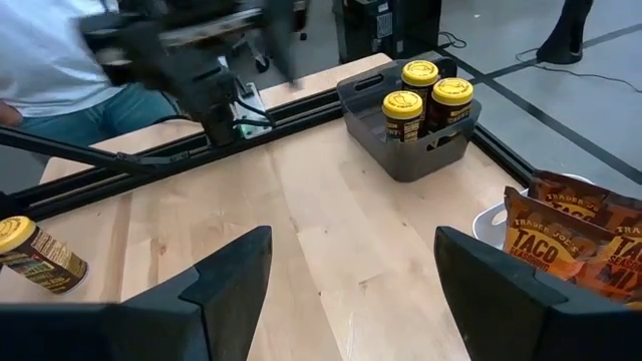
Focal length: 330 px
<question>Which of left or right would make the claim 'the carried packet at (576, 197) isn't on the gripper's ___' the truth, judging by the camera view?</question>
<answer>left</answer>
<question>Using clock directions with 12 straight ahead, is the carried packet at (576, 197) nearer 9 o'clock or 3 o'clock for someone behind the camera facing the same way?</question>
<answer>3 o'clock</answer>
